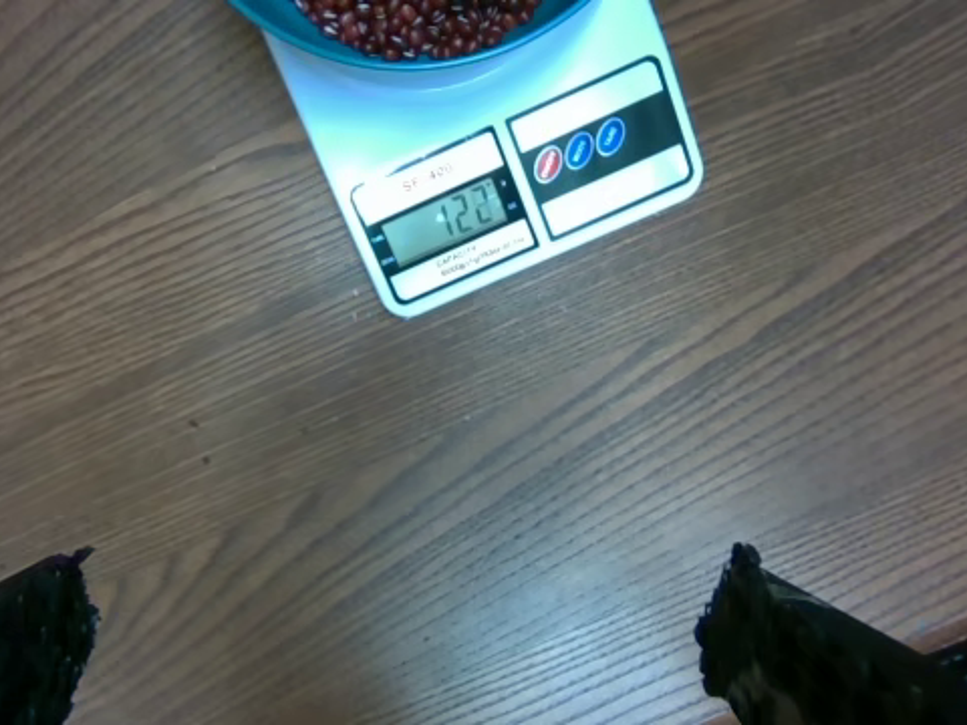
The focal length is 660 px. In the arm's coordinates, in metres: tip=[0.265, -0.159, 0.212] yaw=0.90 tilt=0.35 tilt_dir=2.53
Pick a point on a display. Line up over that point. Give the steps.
Display: at (464, 212)
Going straight down, the gripper lands at: (420, 387)
Gap right in the image ~ 0.019 m
Gap up in the image ~ 0.080 m
Image right, in the arm's axes = (cos(yaw), sin(yaw)) = (cos(0.90), sin(0.90)) = (0.622, 0.783)
Image up, in the arm's axes = (-sin(yaw), cos(yaw)) = (-0.783, 0.622)
Move = gap right * image right + gap up * image up = 0.019 * (0.622, 0.783) + 0.080 * (-0.783, 0.622) = (-0.051, 0.065) m
Goal = tip + move = (0.265, -0.159) + (-0.051, 0.065) = (0.214, -0.094) m
Distance to move = sqrt((-0.051)**2 + 0.065**2) = 0.083 m
Lined up to begin with (within 0.02 m)? 0.083 >= 0.02, so no
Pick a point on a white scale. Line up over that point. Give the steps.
White scale: at (500, 158)
Going straight down, the gripper lands at: (420, 387)
Gap right in the image ~ 0.034 m
Gap up in the image ~ 0.104 m
Image right, in the arm's axes = (cos(yaw), sin(yaw)) = (cos(0.90), sin(0.90)) = (0.622, 0.783)
Image up, in the arm's axes = (-sin(yaw), cos(yaw)) = (-0.783, 0.622)
Move = gap right * image right + gap up * image up = 0.034 * (0.622, 0.783) + 0.104 * (-0.783, 0.622) = (-0.060, 0.091) m
Goal = tip + move = (0.265, -0.159) + (-0.060, 0.091) = (0.205, -0.068) m
Distance to move = sqrt((-0.060)**2 + 0.091**2) = 0.109 m
Lined up to begin with (within 0.02 m)? 0.109 >= 0.02, so no
